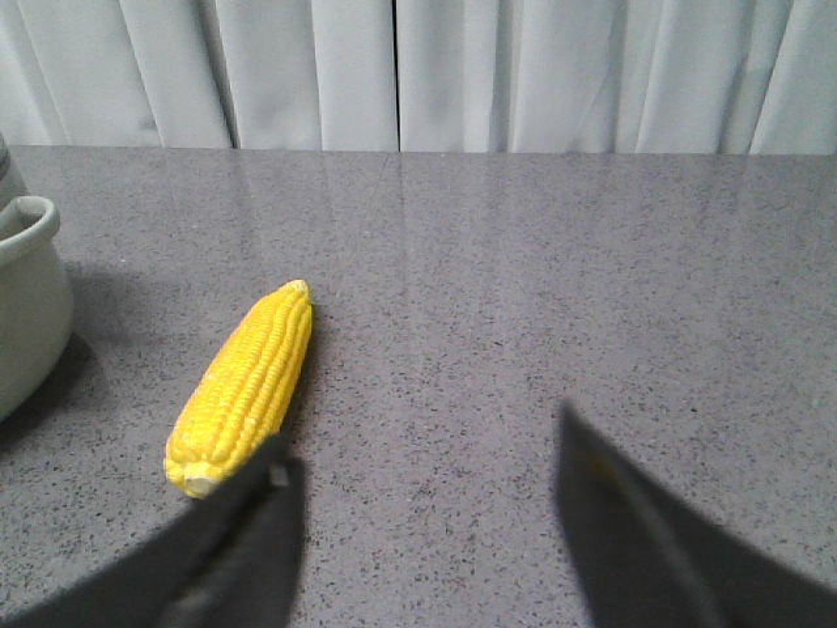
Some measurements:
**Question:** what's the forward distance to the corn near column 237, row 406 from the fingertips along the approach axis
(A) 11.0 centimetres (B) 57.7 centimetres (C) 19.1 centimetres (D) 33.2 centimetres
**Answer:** (C)

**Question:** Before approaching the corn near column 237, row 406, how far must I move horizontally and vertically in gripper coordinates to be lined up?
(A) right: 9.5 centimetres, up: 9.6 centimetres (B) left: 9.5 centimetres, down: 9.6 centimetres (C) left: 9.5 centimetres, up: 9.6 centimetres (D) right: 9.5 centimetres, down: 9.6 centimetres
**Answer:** (B)

